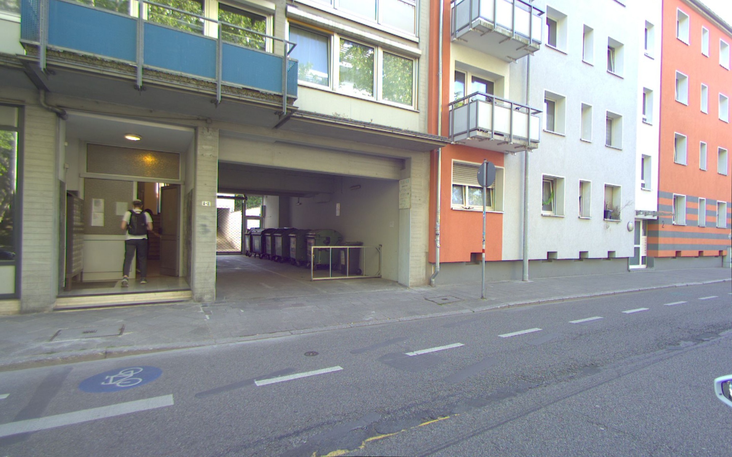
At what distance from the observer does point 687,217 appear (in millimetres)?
18470

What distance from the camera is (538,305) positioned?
27.3 feet

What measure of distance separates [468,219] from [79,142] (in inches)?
389

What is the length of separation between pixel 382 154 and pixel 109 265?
7.18 meters

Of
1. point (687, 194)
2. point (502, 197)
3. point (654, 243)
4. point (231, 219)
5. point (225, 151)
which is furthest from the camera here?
point (231, 219)

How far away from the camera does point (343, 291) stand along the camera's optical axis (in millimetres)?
8766

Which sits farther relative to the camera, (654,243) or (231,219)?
(231,219)

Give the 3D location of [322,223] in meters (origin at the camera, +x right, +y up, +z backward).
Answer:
(-1.92, 0.31, -15.43)

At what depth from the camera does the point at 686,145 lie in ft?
60.1

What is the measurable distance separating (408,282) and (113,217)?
290 inches

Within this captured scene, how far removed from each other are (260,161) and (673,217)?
19.9 m

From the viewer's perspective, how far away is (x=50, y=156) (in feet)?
20.7

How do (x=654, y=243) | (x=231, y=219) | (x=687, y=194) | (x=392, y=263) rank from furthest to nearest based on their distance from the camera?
(x=231, y=219), (x=687, y=194), (x=654, y=243), (x=392, y=263)

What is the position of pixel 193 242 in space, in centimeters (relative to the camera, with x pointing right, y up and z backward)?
(-345, -22, -738)

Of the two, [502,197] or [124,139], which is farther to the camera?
[502,197]

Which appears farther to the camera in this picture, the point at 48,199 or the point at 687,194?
the point at 687,194

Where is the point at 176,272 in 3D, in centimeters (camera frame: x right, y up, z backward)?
(-483, -100, -944)

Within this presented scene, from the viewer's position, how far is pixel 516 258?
1236 centimetres

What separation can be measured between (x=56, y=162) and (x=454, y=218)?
8963mm

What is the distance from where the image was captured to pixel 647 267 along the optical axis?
1635 centimetres

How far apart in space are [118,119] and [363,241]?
743cm

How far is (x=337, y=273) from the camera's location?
11839 millimetres

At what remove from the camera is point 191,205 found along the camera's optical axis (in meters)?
7.57
